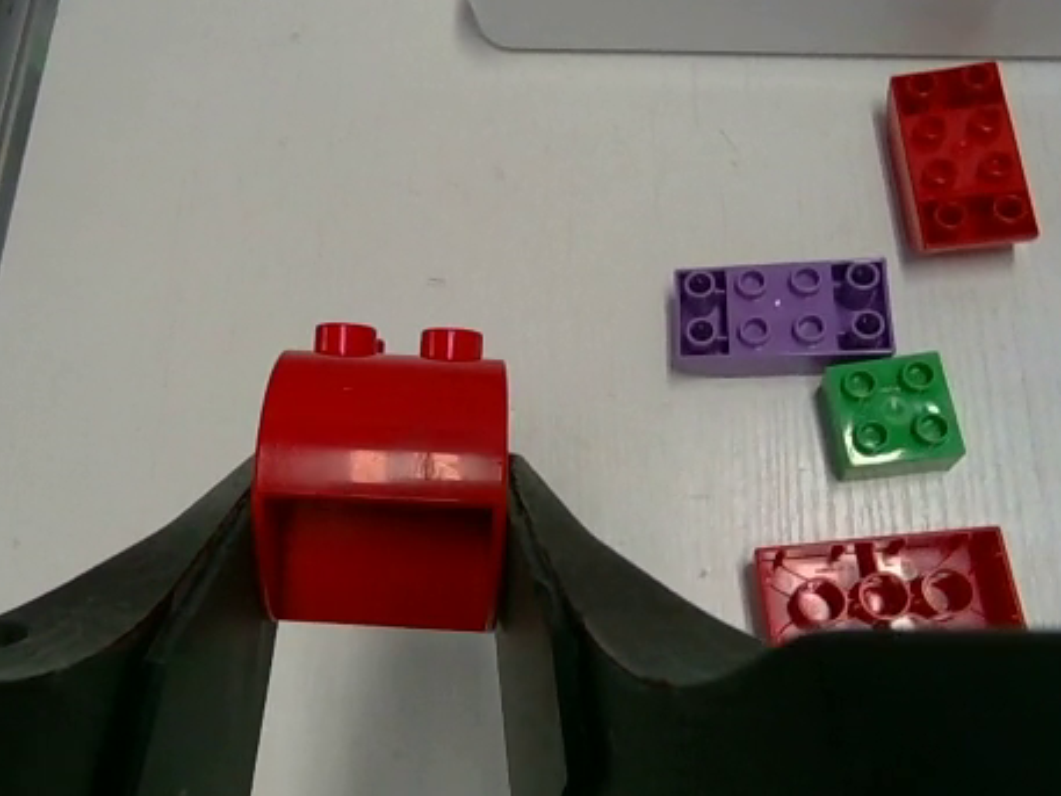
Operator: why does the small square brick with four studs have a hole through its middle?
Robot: It doesn't have a hole through it, the top is solid between the studs.
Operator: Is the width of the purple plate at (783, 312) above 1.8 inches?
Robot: no
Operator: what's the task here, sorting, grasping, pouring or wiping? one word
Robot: Grasping
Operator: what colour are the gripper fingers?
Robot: The gripper fingers are black.
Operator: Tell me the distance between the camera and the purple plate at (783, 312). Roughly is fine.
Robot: 11 inches
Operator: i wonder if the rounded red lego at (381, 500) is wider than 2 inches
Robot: no
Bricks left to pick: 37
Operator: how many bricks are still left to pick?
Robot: There are 37 bricks left to pick.
